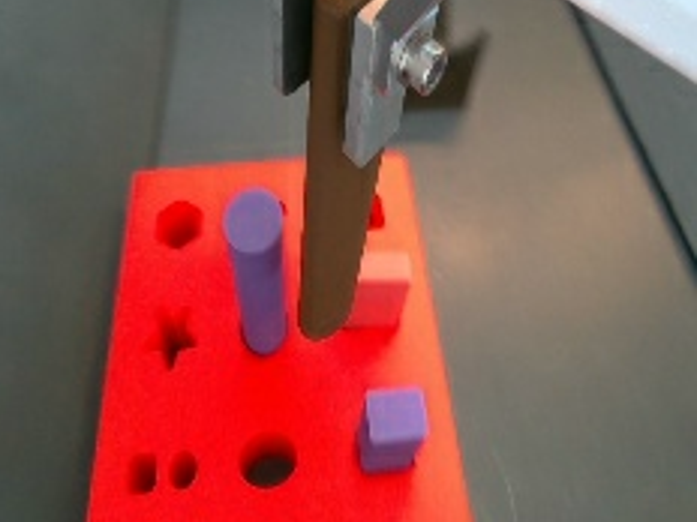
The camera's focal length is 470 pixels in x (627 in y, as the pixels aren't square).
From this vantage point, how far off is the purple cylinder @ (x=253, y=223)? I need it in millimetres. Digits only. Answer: 254
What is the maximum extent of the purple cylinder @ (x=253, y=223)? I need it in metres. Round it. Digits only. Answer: 0.10
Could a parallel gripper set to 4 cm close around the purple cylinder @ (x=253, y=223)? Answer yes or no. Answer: Yes.
